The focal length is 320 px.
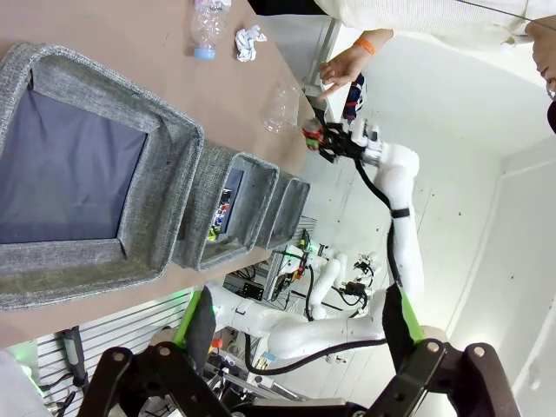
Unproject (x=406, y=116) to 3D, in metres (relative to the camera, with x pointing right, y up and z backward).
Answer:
(1.497, 1.168, -3.486)

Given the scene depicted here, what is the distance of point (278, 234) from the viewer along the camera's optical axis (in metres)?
1.135

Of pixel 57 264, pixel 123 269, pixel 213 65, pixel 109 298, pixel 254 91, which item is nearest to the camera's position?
pixel 57 264

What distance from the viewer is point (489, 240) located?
10.348 ft

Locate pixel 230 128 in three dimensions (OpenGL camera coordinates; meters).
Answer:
(-0.106, 0.177, -0.630)

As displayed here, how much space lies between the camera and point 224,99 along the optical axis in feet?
1.858

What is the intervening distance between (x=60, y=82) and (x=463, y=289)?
411.3 centimetres

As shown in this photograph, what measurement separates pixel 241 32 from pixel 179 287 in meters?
0.528

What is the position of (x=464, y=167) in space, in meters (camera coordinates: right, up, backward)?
(2.280, 0.582, -3.466)

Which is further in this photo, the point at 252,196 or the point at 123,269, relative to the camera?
the point at 252,196

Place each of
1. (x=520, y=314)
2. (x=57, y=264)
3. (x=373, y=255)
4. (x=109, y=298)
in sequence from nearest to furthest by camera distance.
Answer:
(x=57, y=264), (x=109, y=298), (x=520, y=314), (x=373, y=255)

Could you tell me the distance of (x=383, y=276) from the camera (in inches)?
146.10

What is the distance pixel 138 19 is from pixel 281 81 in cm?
51.2

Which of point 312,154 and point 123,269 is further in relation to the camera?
point 312,154

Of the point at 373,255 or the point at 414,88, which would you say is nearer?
the point at 414,88

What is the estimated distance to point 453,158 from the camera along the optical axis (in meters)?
3.509

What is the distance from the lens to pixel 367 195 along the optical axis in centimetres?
381.3

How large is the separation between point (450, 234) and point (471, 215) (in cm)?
36.7

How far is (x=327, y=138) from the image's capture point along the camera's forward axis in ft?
3.139

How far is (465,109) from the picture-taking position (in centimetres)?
263.3

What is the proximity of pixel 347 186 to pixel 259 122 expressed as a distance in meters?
3.243

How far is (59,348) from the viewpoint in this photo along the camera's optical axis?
486 millimetres

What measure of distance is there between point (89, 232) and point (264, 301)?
75.28 inches
